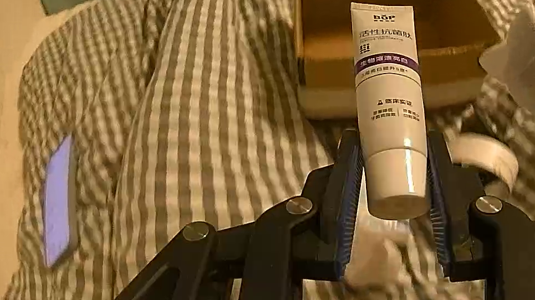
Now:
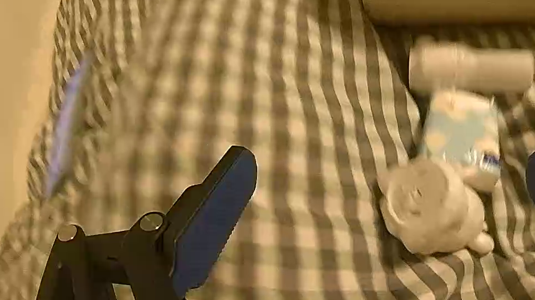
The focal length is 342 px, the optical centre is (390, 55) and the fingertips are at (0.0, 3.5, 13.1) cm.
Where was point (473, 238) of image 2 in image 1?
[395, 276]
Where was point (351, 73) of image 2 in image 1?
[297, 162]
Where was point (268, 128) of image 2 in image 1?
[249, 209]
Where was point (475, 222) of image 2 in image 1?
[396, 265]
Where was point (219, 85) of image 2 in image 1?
[209, 181]
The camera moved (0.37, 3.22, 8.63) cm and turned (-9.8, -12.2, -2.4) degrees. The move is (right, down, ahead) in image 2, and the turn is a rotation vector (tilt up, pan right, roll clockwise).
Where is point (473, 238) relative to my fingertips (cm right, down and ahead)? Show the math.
In image 1: (395, 276)
Lens distortion: too large to triangulate
Depth: about 17.3 cm
Right of the camera: about 4.8 cm
Down from the camera: about 10.6 cm
From the fingertips = (right, down, depth) - fingertips = (4.8, 10.6, 17.3) - (0.0, 3.5, 13.1) = (4.8, 7.1, 4.2) cm
Between the fingers? no
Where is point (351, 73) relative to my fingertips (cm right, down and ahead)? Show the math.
In image 1: (297, 162)
Lens distortion: too large to triangulate
Depth: about 24.7 cm
Right of the camera = (x - centre x) * depth / focal length = (351 - 390) * 24.7 / 342 = -2.8 cm
Down from the camera = (y - centre y) * depth / focal length = (73 - 55) * 24.7 / 342 = 1.3 cm
From the fingertips = (right, down, depth) - fingertips = (-2.8, 1.3, 24.7) - (0.0, 3.5, 13.1) = (-2.8, -2.2, 11.6) cm
Between the fingers? no
